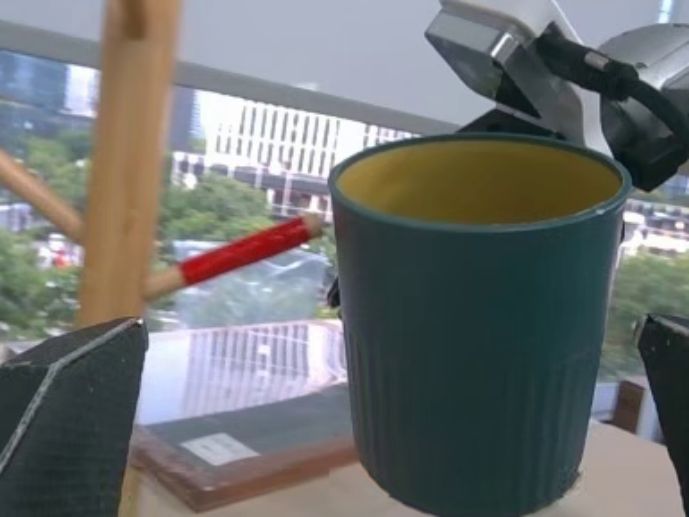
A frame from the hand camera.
**Depth to point (133, 231), please. [millimetres] Just the number.**
203

**How far away from the viewer does point (512, 489) sit? [millimetres] Just the number.**
190

**Work out how far point (140, 13) is from point (133, 231). [millimetres] Just the number.**
60

**From where this photo was taken, how far away is point (140, 13)? [millimetres] Just the number.**
191

**Could you check which is nearer to the camera, point (357, 249) or point (609, 90)?**
point (357, 249)

**Is it the case that point (417, 349) is closer to the camera than point (503, 79)?**
Yes

